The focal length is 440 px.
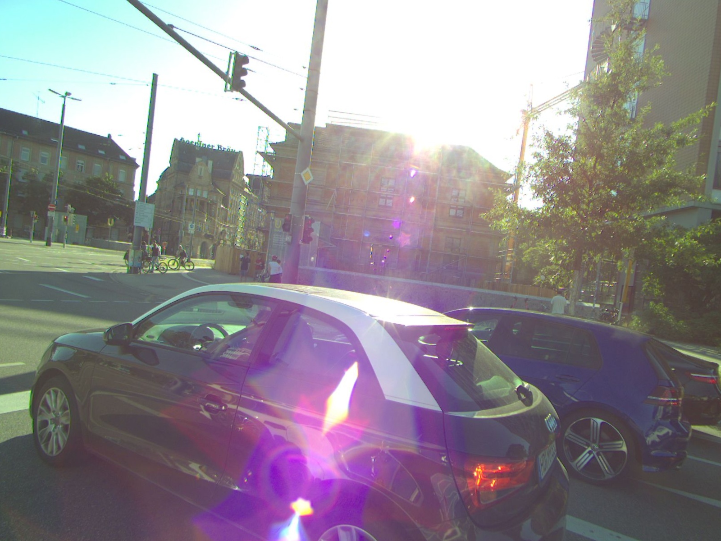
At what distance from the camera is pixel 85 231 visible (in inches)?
2640

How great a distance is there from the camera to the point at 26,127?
77.8 metres

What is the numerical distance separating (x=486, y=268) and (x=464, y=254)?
8.58ft

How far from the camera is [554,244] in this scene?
34.1ft

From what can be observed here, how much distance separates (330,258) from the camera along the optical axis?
3843 centimetres

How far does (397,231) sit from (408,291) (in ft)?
56.8

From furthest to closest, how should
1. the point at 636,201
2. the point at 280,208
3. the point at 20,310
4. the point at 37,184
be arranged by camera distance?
the point at 37,184 > the point at 280,208 > the point at 20,310 > the point at 636,201

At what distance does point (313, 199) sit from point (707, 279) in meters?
27.9

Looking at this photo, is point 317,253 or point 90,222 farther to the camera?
point 90,222

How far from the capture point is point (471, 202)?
37.9 metres

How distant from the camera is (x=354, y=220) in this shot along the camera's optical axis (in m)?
37.6

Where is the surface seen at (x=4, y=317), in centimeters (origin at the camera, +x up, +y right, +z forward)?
(-84, -662, 851)

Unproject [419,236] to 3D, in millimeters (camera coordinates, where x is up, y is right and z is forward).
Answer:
(2809, 5116, 38111)

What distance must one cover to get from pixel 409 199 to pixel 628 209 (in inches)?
1151

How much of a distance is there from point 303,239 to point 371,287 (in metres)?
7.62

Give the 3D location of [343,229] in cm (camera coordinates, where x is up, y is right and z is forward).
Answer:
(341, -141, 3841)

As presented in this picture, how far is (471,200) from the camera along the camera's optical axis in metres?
37.9

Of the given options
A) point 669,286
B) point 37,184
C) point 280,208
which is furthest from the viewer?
point 37,184

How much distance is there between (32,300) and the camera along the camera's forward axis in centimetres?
1107

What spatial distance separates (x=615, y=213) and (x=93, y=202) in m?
81.2

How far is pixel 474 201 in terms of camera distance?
37883 millimetres

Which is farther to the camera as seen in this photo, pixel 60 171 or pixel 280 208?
pixel 60 171
